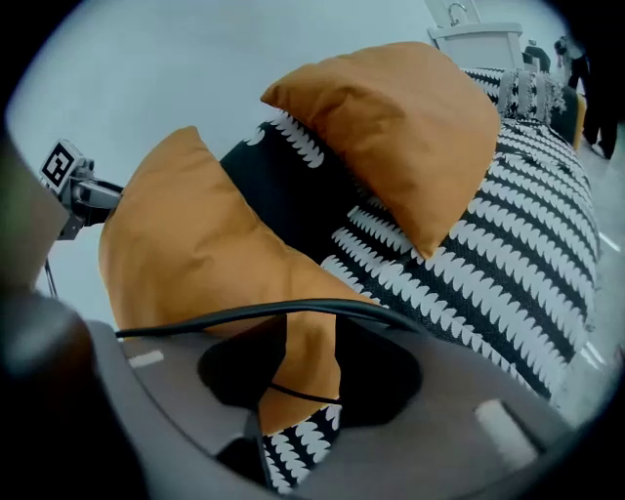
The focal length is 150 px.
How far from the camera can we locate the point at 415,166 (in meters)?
0.143

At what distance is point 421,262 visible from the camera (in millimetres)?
195

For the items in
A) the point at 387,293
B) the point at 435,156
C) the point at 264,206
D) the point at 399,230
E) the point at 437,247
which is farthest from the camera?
the point at 264,206

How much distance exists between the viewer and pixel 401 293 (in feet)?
0.637

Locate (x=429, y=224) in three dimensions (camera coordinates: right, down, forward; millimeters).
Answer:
(151, -30, 162)

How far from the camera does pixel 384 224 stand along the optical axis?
11.14 inches

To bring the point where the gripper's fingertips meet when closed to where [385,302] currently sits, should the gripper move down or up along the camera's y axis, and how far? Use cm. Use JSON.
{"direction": "down", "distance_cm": 3.1}

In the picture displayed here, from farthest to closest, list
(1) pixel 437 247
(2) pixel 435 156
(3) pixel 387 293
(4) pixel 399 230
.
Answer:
(4) pixel 399 230 → (3) pixel 387 293 → (1) pixel 437 247 → (2) pixel 435 156

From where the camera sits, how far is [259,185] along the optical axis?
277 mm

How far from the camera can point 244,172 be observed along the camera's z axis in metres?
0.263

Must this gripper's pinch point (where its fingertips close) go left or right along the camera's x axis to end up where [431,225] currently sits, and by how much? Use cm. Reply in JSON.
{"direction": "right", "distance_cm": 16.1}

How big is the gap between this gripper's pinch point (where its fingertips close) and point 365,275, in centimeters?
17.4

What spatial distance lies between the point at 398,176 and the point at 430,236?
0.090m

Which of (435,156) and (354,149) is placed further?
(354,149)

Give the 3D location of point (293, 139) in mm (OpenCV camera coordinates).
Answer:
(-40, -223, 264)

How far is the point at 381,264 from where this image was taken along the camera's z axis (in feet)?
0.805

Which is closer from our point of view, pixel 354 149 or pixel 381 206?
pixel 354 149

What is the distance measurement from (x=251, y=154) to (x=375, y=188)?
24.6 cm

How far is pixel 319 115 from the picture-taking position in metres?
0.175

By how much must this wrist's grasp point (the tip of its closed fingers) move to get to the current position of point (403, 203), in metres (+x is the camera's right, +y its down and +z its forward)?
(0.124, -0.109, 0.063)

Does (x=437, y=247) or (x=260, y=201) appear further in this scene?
(x=260, y=201)

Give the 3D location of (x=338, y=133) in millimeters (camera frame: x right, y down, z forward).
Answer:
(37, -164, 181)

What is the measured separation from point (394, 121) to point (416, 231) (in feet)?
0.470

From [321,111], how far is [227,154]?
22.6 centimetres

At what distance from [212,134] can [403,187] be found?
39.7cm

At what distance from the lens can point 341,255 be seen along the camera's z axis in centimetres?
31.2
